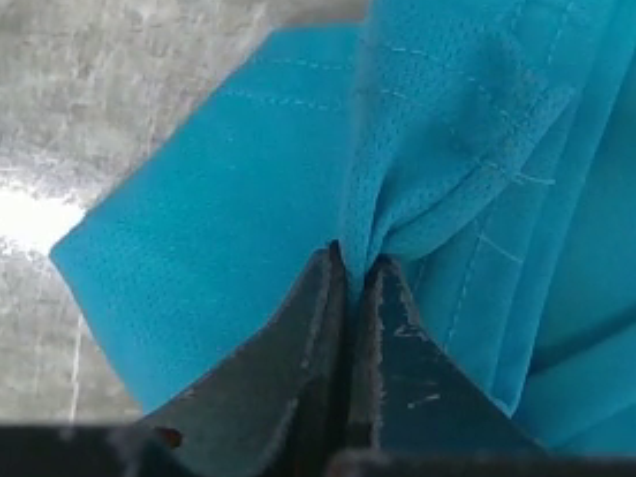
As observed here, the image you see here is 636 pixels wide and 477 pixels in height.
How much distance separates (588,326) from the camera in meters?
0.202

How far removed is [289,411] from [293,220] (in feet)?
0.307

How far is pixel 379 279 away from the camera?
12.9cm

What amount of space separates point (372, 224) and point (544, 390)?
71 mm

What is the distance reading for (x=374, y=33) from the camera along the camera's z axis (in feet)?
0.536

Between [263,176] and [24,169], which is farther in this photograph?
[24,169]

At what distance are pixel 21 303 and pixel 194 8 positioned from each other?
0.252 feet

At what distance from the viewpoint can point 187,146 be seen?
0.186 m

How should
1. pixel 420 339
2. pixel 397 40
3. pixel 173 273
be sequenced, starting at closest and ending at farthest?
pixel 420 339
pixel 397 40
pixel 173 273

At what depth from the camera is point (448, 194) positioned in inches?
6.50

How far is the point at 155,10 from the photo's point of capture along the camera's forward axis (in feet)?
0.637

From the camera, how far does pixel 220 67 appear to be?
19.8 cm

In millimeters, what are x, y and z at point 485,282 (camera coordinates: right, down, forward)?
(35, 9, 187)

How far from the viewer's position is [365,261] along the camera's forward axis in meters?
0.150

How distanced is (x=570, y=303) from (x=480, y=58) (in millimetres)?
67

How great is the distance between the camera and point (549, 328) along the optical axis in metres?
0.202

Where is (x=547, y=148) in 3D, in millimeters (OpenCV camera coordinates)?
(48, -19, 184)

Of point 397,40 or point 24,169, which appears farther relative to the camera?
point 24,169

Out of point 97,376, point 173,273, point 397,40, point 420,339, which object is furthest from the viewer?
point 97,376

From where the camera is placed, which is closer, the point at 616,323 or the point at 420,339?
the point at 420,339

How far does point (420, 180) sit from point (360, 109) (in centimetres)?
1.7

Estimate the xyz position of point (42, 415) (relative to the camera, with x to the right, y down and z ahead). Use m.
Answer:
(-0.063, 0.041, 0.218)
